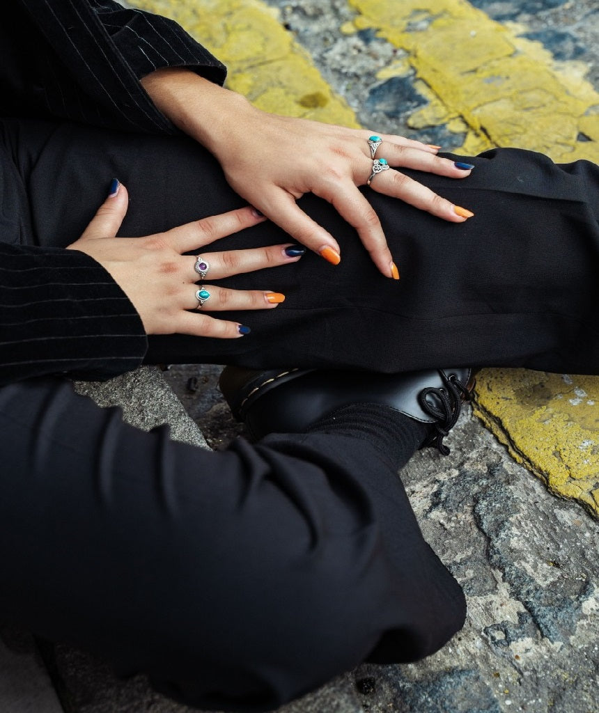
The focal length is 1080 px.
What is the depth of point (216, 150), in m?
0.786
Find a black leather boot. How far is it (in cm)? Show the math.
Position in the image: (338, 392)
Edges: (223, 394), (469, 396)
Apparent size = √((469 - 223)² + (396 - 394)²) = 246 px
Actual size ≈ 19.0 cm
Distance = focal length · actual size / apparent size = 1080 · 19.0 / 246 = 83.4 cm
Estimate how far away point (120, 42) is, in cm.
79.9
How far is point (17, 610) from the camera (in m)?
0.649
